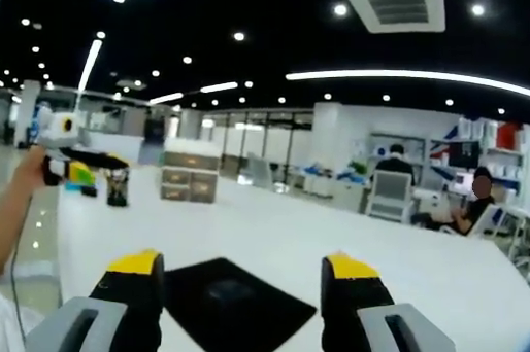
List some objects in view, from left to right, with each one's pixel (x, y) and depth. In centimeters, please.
green potted plant: [360, 168]; 288.4 cm
white office chair: [390, 198]; 193.8 cm

